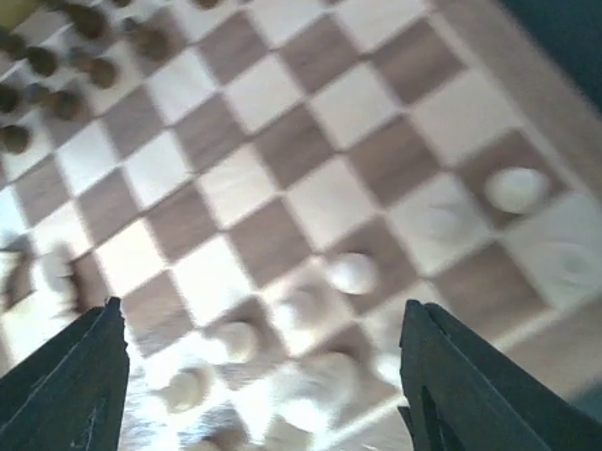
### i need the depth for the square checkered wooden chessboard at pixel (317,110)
22.8 cm

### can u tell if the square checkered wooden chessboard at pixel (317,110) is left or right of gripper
Right

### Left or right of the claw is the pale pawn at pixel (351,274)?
Right

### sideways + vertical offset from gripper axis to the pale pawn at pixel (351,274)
3.6 cm to the right and 6.2 cm down

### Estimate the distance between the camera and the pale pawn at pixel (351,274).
20.6 cm

